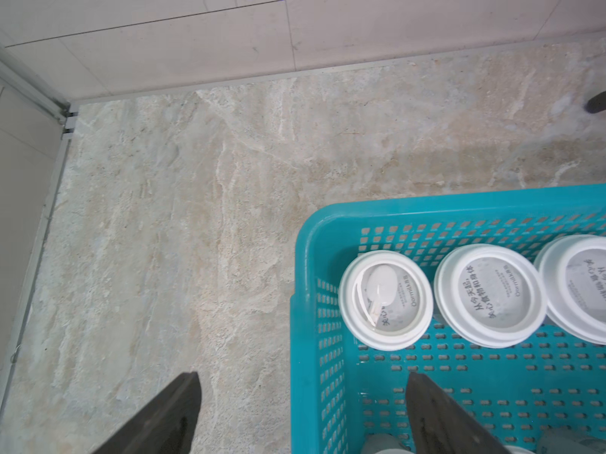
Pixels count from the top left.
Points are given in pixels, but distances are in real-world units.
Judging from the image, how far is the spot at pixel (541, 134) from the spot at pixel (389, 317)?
About 28 centimetres, straight-line.
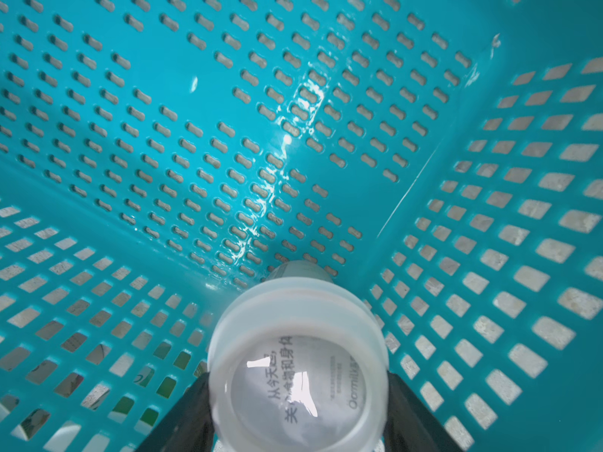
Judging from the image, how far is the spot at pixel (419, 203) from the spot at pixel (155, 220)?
About 16 centimetres, straight-line.
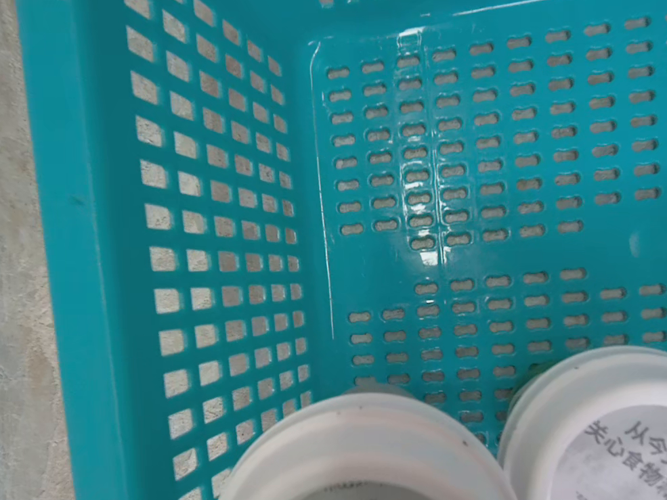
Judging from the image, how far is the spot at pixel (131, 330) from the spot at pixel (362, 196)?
About 11 centimetres, straight-line.
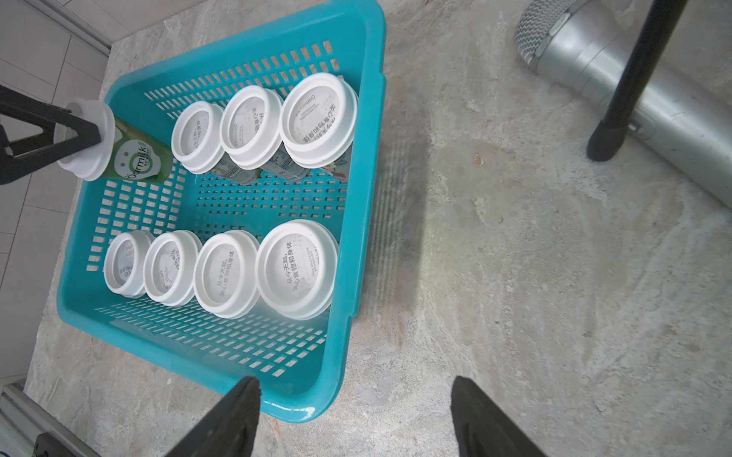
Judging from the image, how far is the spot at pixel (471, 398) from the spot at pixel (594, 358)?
About 17 centimetres, straight-line.
